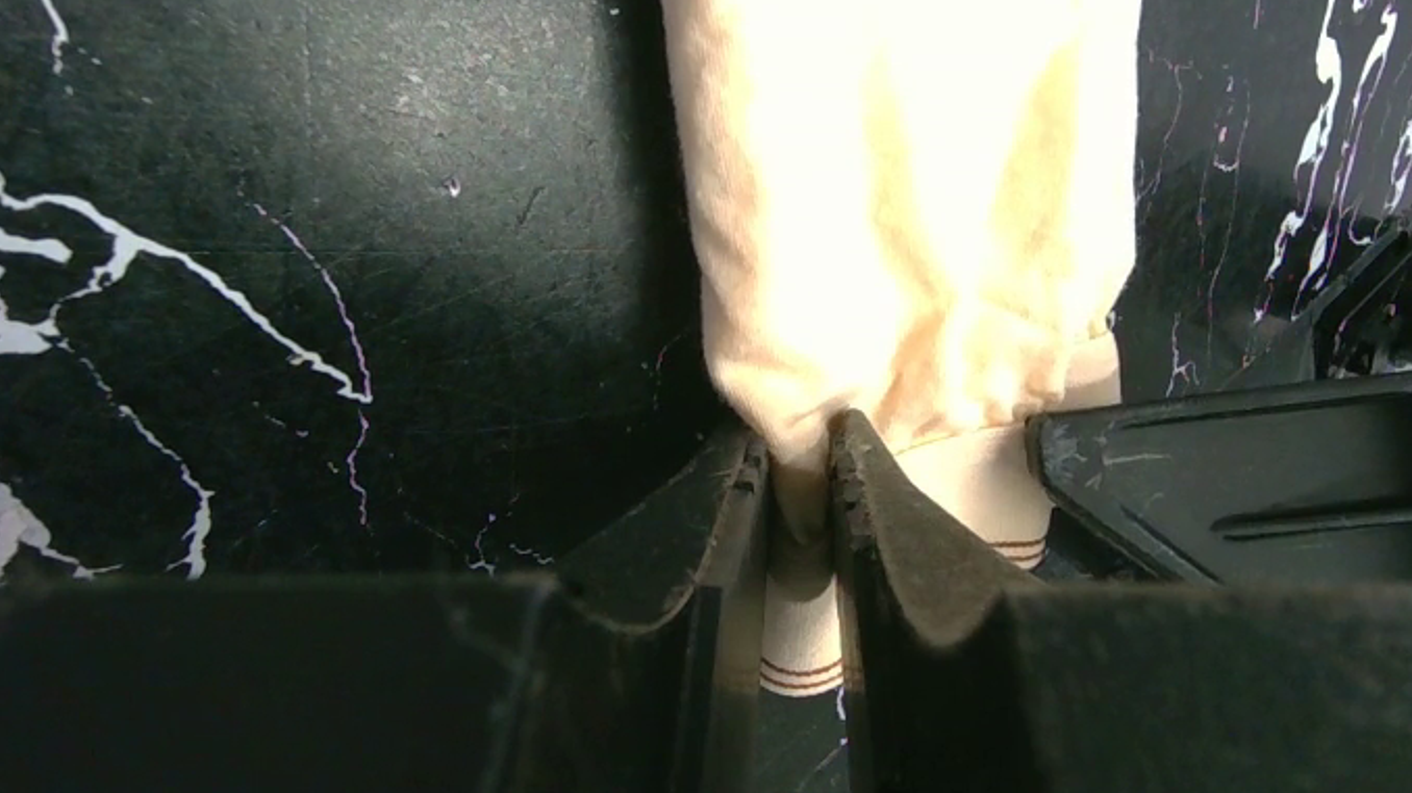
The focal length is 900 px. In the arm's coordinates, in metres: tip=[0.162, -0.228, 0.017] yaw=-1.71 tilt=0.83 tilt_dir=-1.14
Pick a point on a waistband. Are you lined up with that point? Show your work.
Waistband: at (802, 442)
Where the gripper would land if lowered vertically: (774, 404)
Gap right in the image ≈ -0.009 m (as if seen from straight overhead; perspective puts the point's pixel right of the landing spot)
Gap up in the image ≈ 0.006 m (as if seen from straight overhead; perspective puts the point's pixel below the landing spot)
Image right, in the arm's axes = (cos(yaw), sin(yaw)) = (cos(-1.71), sin(-1.71)) = (-0.139, -0.990)
Image up, in the arm's axes = (-sin(yaw), cos(yaw)) = (0.990, -0.139)
Move = gap right × image right + gap up × image up = -0.009 × (-0.139, -0.990) + 0.006 × (0.990, -0.139) = (0.007, 0.008) m
New position = tip + move = (0.162, -0.228) + (0.007, 0.008) = (0.169, -0.220) m
Distance to move = √(0.007² + 0.008²) = 0.011 m
Lined up (within 0.02 m)? 0.011 < 0.02, so yes
